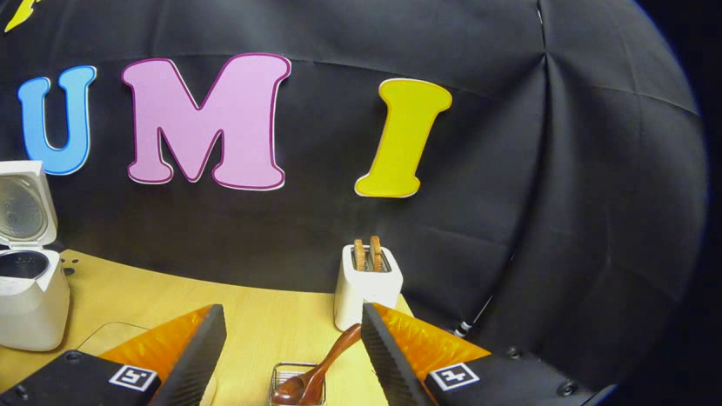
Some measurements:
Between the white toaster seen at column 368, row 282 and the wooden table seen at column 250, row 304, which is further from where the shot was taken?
That would be the wooden table.
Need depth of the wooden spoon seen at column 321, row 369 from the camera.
About 32.1 centimetres.
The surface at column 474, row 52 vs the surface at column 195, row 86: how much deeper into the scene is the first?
Something like 11.3 centimetres.
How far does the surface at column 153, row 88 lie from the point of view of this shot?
Somewhere near 39.3 centimetres.
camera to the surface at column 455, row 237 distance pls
69.8 centimetres from the camera.
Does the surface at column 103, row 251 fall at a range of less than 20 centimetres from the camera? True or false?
False.
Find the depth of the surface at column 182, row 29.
Roughly 36.5 centimetres.
